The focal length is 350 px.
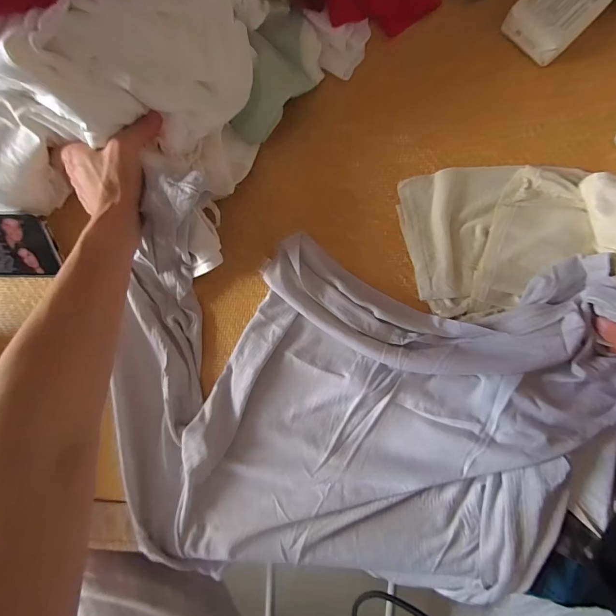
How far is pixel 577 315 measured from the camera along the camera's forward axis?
1.042 feet

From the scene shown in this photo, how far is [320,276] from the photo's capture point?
0.380 meters

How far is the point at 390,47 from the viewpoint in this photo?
0.396 meters

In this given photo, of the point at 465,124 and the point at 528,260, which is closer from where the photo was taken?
the point at 528,260

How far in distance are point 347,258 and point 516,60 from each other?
0.930ft

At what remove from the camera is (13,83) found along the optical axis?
299 millimetres

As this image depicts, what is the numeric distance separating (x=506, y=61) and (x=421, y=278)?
0.259 metres

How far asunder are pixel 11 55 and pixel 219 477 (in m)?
0.411

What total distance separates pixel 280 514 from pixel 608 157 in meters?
0.521

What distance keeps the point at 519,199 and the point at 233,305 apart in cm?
33.6

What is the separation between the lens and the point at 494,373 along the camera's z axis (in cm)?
34.2

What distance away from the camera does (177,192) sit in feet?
1.090

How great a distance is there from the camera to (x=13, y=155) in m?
0.342

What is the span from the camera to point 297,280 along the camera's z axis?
0.379 meters

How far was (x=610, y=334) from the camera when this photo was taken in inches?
12.06

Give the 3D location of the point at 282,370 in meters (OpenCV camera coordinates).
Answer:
(-0.028, 0.073, 0.394)

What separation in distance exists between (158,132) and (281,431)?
33.6cm

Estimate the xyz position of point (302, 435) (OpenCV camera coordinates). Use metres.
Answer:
(-0.005, 0.145, 0.386)

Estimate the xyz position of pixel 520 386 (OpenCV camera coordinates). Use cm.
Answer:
(21.0, 7.8, 33.0)
